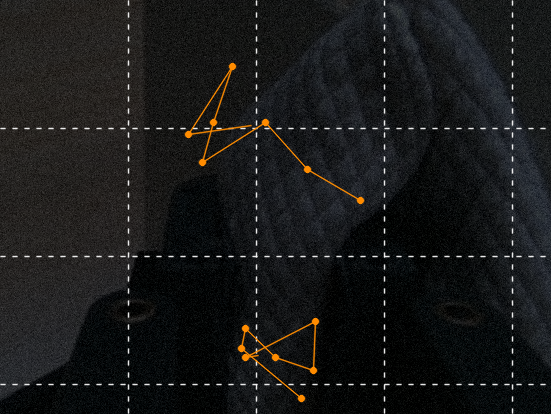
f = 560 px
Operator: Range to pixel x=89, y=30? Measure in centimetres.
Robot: Approx. 33 cm
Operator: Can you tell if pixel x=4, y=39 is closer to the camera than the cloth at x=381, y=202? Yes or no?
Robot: No
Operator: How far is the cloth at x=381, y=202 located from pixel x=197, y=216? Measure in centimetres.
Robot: Approx. 3 cm
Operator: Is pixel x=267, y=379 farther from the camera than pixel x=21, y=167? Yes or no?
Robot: No
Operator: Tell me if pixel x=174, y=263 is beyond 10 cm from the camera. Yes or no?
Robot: No
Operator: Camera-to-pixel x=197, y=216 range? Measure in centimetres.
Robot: Approx. 9 cm
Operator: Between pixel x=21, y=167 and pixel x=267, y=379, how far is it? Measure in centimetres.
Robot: Approx. 22 cm
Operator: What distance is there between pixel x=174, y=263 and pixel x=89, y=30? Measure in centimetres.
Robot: Approx. 29 cm
